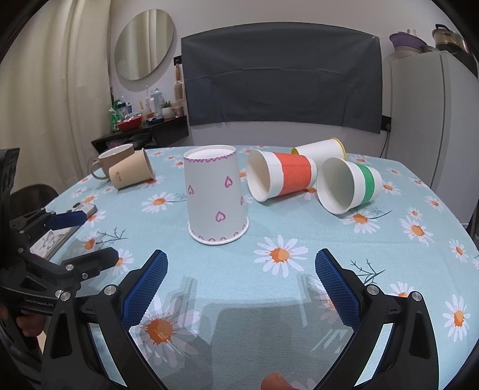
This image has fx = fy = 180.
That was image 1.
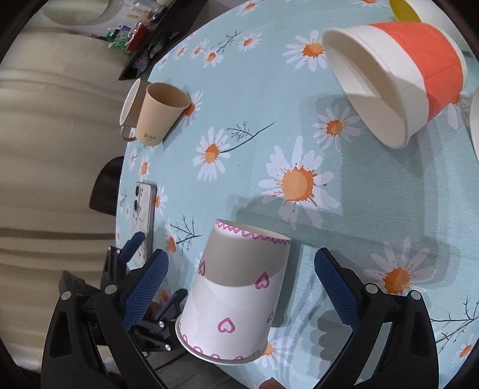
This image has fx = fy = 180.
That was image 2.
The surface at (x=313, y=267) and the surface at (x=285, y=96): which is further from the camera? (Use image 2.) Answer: The surface at (x=285, y=96) is the more distant one.
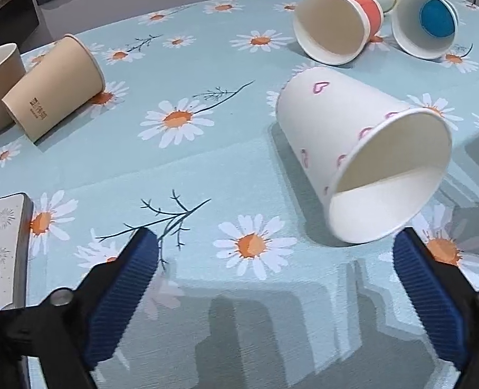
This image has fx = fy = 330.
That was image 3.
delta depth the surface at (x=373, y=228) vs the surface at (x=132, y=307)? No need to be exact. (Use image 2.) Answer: It's 3 cm deeper.
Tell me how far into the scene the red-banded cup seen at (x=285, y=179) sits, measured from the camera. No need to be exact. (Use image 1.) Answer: About 24 cm.
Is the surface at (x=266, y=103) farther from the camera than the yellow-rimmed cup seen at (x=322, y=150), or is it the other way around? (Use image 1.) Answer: The surface at (x=266, y=103), by depth.
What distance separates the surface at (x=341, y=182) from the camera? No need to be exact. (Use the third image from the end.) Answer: Roughly 25 cm.
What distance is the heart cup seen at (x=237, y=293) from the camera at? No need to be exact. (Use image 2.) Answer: About 9 cm from the camera.
